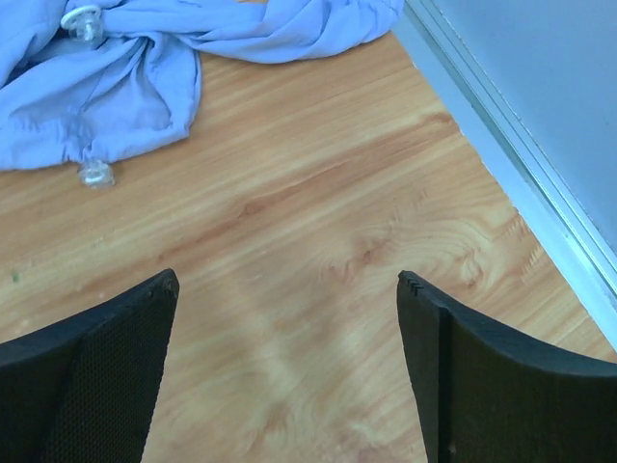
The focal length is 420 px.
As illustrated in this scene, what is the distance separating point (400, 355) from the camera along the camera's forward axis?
8.82 inches

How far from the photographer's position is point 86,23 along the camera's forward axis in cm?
22.0

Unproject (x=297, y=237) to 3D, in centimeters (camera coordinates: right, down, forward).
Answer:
(-0.6, 0.3, 23.4)

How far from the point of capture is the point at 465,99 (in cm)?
30.1

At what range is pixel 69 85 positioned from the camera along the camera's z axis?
0.214 metres

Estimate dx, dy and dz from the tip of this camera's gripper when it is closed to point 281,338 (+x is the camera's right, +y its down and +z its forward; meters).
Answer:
(-0.007, 0.037, 0.068)

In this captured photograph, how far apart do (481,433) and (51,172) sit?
23.5 centimetres

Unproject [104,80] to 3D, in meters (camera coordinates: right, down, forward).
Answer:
(-0.113, -0.084, 0.227)

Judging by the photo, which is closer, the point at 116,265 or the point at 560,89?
the point at 116,265

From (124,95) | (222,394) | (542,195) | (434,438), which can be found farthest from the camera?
(542,195)

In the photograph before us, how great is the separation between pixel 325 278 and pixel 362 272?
22 mm

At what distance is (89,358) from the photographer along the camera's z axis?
0.087 m

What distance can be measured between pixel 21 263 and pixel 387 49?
0.254 metres

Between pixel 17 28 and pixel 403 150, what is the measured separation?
22.1cm

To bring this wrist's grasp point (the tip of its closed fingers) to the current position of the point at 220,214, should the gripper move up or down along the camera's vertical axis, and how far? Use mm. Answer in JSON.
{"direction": "up", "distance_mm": 28}

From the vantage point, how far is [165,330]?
5.32 inches

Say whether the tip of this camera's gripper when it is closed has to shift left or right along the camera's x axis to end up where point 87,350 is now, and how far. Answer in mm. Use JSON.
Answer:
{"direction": "left", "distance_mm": 39}

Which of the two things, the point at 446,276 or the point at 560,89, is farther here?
the point at 560,89

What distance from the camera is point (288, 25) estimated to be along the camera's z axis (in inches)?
9.54

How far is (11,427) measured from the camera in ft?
0.213

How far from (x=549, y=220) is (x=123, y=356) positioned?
29.2 cm

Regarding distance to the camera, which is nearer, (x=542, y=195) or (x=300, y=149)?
(x=300, y=149)

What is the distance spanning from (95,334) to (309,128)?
0.191m

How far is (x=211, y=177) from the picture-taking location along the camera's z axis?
0.236 metres

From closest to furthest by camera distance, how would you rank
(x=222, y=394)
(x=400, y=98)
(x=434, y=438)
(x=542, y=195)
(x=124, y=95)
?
(x=434, y=438)
(x=222, y=394)
(x=124, y=95)
(x=400, y=98)
(x=542, y=195)

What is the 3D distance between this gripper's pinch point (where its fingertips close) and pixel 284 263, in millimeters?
79

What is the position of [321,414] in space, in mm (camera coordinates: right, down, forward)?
(7, 92, 210)
